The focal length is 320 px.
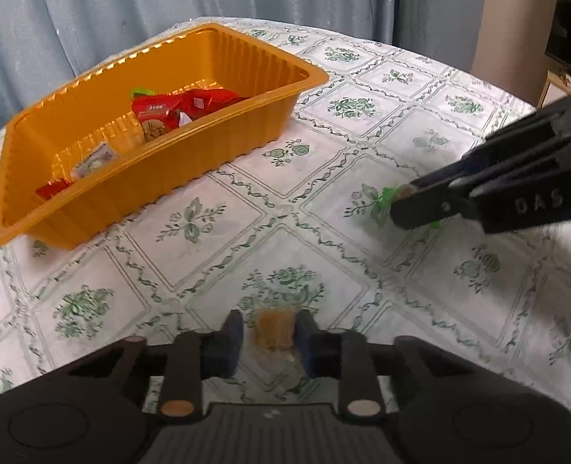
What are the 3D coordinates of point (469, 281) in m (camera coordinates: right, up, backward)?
(0.117, -0.031, -0.176)

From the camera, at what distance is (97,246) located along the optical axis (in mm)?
212

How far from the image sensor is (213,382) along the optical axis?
15.1 centimetres

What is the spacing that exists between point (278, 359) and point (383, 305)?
6.6 cm

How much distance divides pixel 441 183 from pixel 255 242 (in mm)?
120

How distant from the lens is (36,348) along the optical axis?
160 mm

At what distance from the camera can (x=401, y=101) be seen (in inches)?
12.02

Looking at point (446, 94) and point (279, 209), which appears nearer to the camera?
point (279, 209)

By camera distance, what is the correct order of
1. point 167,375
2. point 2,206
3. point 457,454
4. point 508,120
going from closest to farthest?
point 457,454 → point 167,375 → point 2,206 → point 508,120

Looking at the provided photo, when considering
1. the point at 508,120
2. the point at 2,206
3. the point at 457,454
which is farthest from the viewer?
the point at 508,120

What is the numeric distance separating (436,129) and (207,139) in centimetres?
21.3

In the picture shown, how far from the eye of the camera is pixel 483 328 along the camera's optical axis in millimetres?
156

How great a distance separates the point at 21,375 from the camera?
0.146m

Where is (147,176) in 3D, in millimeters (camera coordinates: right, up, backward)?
(-94, 39, -202)

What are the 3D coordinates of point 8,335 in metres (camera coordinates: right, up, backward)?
(-0.210, -0.078, -0.163)

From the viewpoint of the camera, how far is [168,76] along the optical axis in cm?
32.3

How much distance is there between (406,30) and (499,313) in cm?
131.0

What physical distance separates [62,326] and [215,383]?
0.389 ft

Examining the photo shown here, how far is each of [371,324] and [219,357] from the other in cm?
10.3

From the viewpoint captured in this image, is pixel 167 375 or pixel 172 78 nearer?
pixel 167 375

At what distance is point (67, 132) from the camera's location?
284mm

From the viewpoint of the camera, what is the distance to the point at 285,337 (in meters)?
0.157

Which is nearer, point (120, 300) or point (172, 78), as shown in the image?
point (120, 300)
